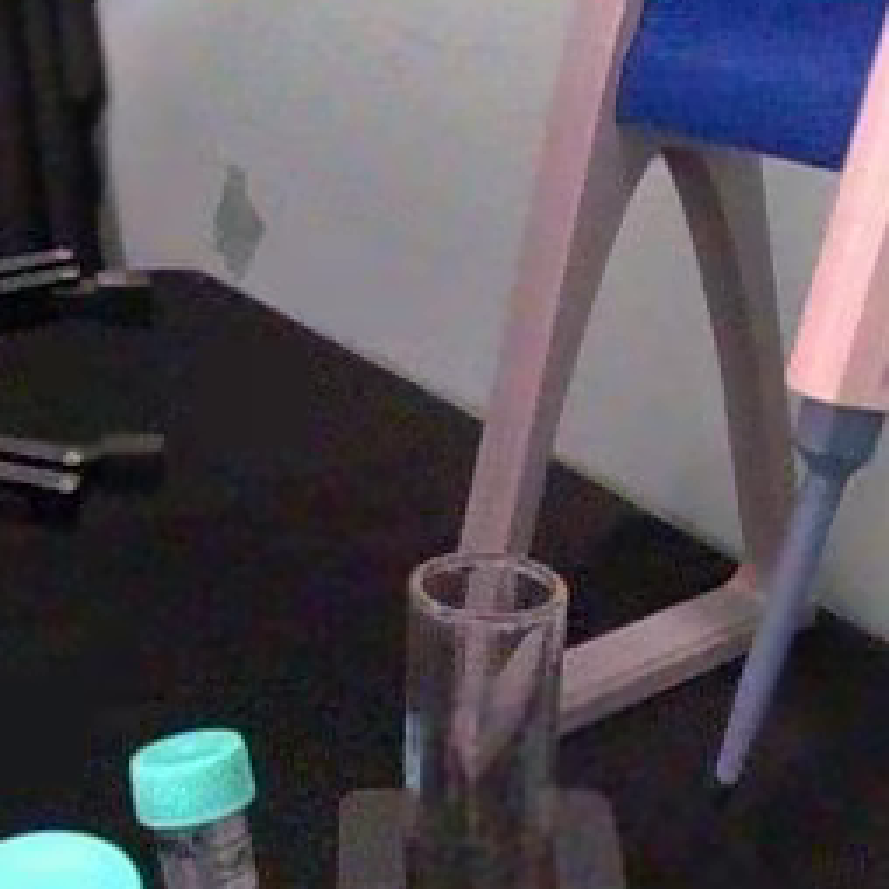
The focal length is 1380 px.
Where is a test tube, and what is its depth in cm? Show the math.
Location: (463, 848)
Edges: (410, 830), (550, 834)
Apparent size = √((550 − 410)² + (834 − 830)²) = 140 px
Physical size ≈ 1.4 cm
Depth = focal length × physical size ÷ apparent size = 1380 × 1.4 ÷ 140 = 13.8 cm
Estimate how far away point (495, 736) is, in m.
0.139
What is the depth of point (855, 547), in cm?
51.0
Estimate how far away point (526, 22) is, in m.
0.604
